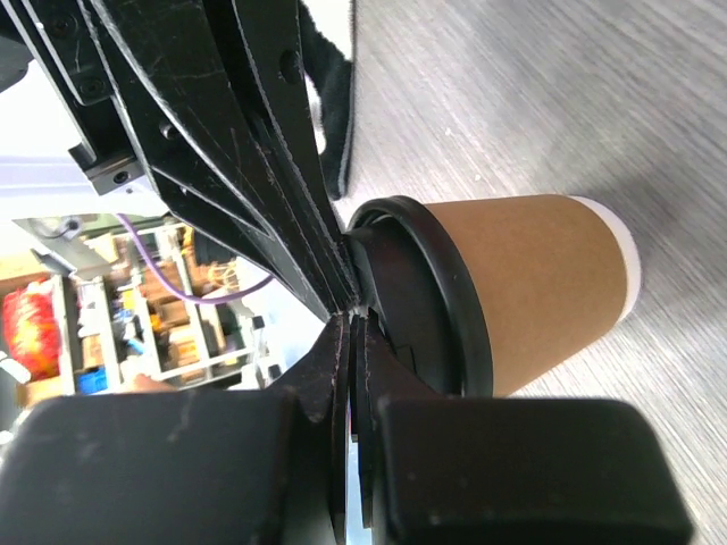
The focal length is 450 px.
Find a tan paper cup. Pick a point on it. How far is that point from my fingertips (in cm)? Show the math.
Where the fingertips would meet: pixel (356, 325), depth ≈ 14.9 cm
Tan paper cup: pixel (551, 260), depth ≈ 14.6 cm
Forward = object depth - fingertip depth = 14.6 - 14.9 = -0.3 cm
Right of the fingertips ≈ 6.4 cm
Down from the fingertips ≈ -2.2 cm
Distance = √(forward² + right² + down²) = √((-0.3)² + 6.4² + (-2.2)²) = 6.8 cm
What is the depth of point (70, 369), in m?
3.449
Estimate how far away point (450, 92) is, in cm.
24.5
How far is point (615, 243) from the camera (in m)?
0.163
